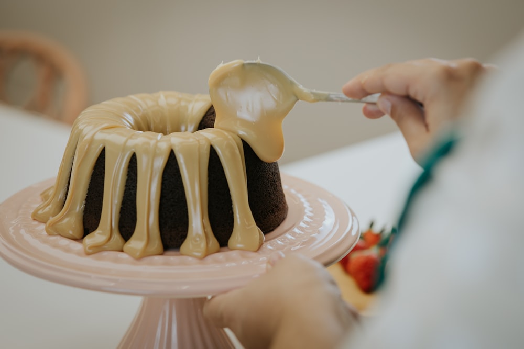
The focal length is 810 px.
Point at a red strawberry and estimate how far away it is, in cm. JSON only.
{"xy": [364, 269], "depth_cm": 77.9}
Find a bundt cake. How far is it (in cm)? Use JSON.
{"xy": [172, 171], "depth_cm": 57.3}
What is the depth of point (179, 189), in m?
0.576
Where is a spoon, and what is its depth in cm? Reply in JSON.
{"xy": [303, 90], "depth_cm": 58.6}
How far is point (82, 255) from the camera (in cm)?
55.1
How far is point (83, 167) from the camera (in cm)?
58.6
